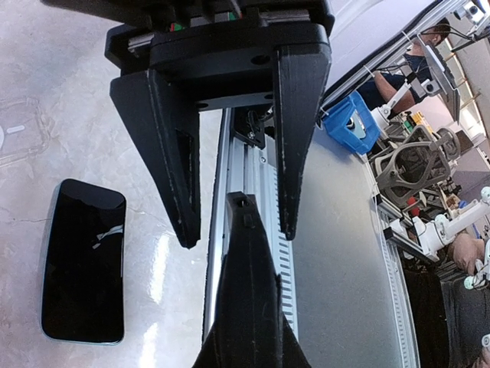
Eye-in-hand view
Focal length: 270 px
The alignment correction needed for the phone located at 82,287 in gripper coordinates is 13.5 cm left and 7.0 cm down.
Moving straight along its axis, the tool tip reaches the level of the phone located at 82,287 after 6.6 cm.
